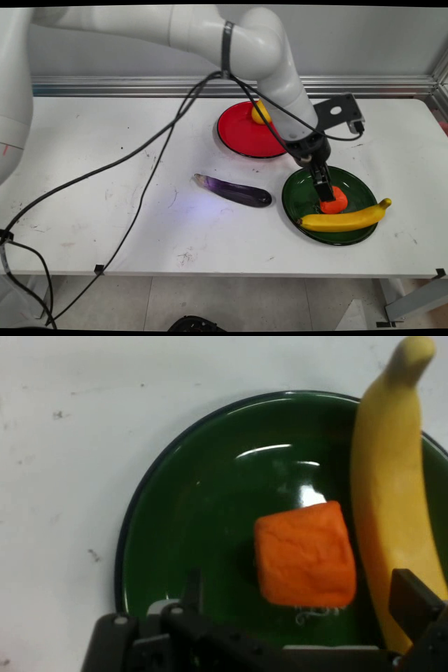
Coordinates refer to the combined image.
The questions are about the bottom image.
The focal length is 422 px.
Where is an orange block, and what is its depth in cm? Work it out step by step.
Pixel: (305, 553)
Edges: (300, 509), (309, 606)
Size in pixels = √((309 − 300)² + (606 − 509)²) = 97 px
Real size ≈ 5.1 cm
Distance = focal length × real size ÷ size in pixels = 422 × 5.1 ÷ 97 = 22.2 cm
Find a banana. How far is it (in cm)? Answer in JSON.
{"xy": [392, 511], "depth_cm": 23.7}
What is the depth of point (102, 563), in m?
0.268
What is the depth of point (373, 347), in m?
0.315
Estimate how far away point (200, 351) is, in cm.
31.0
